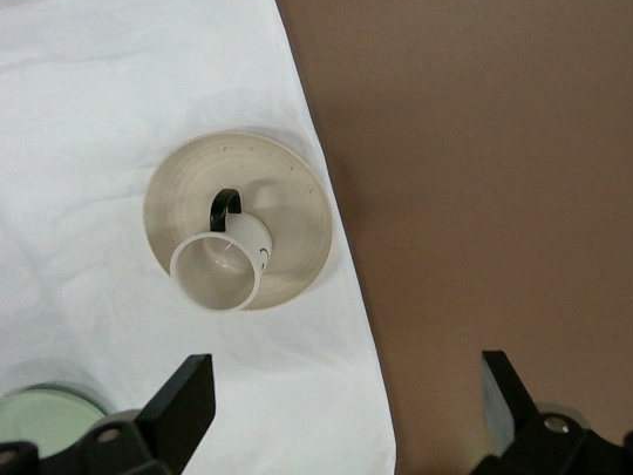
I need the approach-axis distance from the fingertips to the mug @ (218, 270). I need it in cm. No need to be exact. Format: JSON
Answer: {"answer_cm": 40}
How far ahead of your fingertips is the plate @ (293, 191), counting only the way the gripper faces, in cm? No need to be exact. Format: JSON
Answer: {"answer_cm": 38}
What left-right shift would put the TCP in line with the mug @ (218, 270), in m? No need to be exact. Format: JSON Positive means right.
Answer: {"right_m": -0.18}
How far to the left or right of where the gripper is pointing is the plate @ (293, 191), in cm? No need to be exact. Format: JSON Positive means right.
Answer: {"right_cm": -9}
